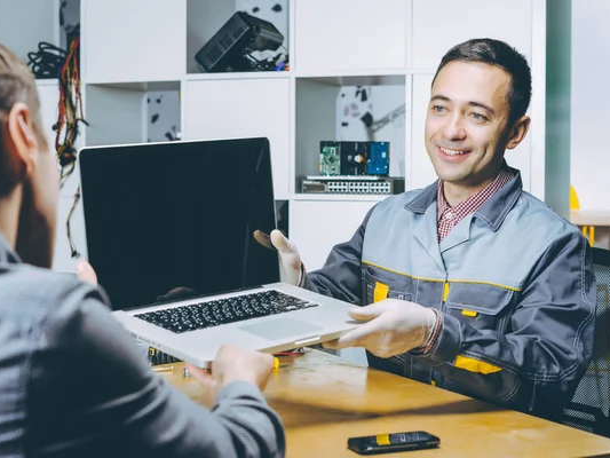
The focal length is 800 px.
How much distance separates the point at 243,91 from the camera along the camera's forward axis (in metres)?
2.68

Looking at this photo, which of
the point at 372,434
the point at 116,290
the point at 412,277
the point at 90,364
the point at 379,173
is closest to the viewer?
the point at 90,364

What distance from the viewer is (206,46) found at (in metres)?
2.72

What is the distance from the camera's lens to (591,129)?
325 centimetres

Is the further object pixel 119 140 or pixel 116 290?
pixel 119 140

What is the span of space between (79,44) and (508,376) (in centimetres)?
214

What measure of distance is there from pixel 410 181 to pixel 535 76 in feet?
1.61

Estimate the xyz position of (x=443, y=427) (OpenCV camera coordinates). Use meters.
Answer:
(0.20, 0.29, 1.16)

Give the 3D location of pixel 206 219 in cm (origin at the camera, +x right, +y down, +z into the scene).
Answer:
(-18, -2, 145)

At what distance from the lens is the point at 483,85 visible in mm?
1682

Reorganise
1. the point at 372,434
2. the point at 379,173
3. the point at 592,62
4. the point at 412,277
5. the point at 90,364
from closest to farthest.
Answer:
the point at 90,364
the point at 372,434
the point at 412,277
the point at 379,173
the point at 592,62

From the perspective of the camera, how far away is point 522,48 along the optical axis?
2.39m

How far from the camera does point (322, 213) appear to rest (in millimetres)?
2597

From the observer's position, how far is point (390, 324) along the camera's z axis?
127cm

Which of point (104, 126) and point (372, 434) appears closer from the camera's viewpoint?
point (372, 434)

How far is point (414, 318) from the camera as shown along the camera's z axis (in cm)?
130

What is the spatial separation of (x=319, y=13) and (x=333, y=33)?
0.27ft

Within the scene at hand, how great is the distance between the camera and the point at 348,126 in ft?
9.72

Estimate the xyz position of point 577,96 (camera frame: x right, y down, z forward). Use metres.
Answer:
(1.11, -0.54, 3.24)

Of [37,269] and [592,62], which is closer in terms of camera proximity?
[37,269]

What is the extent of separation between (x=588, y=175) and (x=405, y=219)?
5.72 feet

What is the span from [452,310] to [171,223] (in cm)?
59

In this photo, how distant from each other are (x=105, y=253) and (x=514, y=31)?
5.12ft
